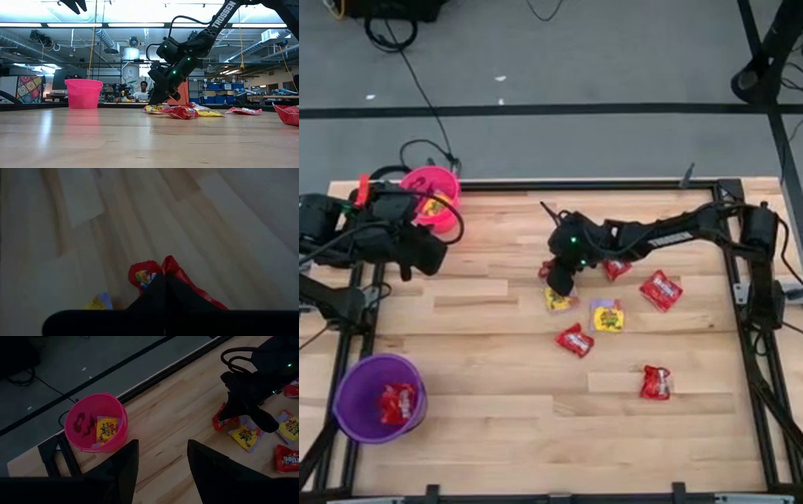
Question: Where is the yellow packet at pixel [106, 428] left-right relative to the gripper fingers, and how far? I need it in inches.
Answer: left: 5.3 inches

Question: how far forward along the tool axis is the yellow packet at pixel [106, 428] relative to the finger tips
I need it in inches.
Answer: roughly 11.7 inches

